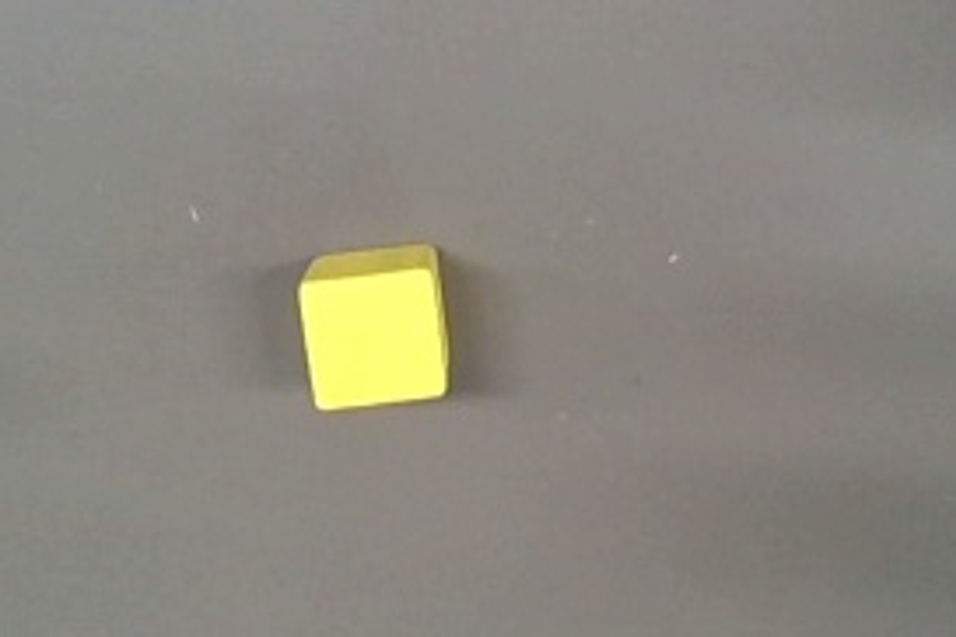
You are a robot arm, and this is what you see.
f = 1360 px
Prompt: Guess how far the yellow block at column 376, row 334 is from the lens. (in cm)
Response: 50.0 centimetres.

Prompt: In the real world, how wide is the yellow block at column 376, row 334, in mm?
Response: 54 millimetres.

